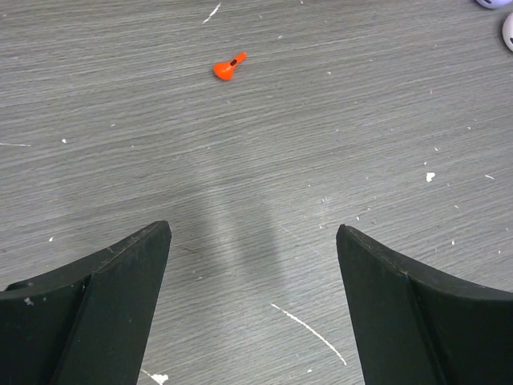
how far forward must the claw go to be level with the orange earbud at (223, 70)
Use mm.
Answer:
154 millimetres or so.
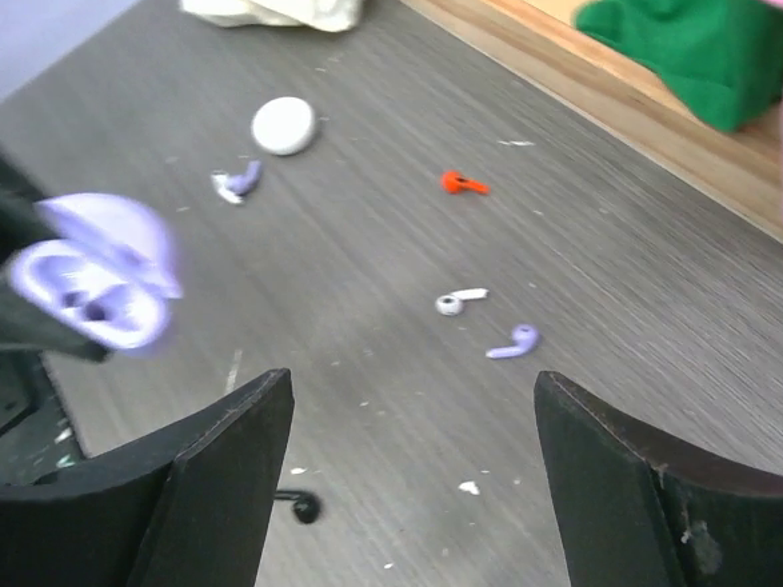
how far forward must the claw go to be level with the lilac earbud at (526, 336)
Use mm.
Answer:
111 millimetres or so.
